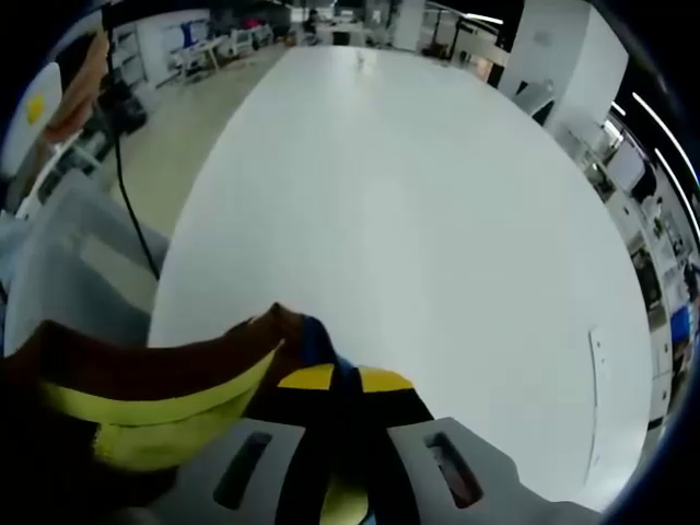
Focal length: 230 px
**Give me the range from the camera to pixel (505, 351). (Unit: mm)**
182 mm

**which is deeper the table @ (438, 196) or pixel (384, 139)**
pixel (384, 139)

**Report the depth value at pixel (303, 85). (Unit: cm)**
46 cm

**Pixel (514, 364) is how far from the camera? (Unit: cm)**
17 cm

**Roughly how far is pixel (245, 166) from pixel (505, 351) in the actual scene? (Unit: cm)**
39 cm

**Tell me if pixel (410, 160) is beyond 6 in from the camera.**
yes

